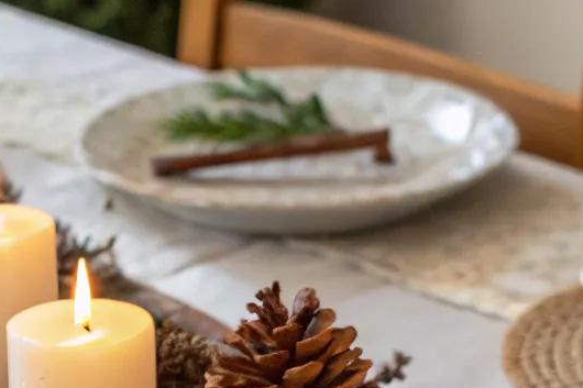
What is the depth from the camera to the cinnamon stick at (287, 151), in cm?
124.0
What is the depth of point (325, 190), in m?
1.252
